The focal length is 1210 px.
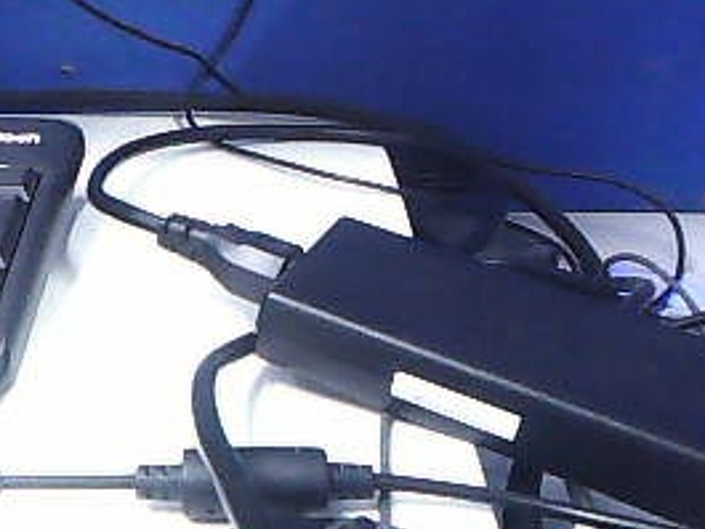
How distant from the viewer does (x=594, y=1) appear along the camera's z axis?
0.596 m

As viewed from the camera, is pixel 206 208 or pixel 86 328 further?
pixel 206 208

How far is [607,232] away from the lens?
2.051 ft

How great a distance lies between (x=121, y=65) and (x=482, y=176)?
18.2cm

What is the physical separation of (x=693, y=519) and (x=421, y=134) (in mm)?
299

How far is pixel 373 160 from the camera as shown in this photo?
0.529 m

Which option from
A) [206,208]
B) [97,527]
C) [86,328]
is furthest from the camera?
[206,208]

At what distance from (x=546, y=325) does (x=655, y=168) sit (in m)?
0.304

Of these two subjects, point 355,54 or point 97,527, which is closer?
point 97,527

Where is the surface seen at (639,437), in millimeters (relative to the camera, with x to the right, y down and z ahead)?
(72, 44, 323)

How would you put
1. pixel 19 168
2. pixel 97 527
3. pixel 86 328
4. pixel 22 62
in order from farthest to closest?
pixel 22 62 > pixel 19 168 > pixel 86 328 > pixel 97 527

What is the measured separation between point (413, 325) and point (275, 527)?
123 millimetres

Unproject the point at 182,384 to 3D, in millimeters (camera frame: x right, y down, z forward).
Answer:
(-50, 35, 353)

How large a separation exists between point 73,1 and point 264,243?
0.244 m

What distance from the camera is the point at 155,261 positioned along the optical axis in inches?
16.52

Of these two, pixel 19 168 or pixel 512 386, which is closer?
pixel 512 386

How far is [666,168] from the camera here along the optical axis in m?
0.641

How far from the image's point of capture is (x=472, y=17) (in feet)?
1.945

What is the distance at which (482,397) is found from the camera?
1.090ft

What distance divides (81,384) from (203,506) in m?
0.073

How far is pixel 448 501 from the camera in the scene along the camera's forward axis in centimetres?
31.2

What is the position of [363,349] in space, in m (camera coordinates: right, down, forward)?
(0.003, 0.024, 0.337)

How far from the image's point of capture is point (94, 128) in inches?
21.52
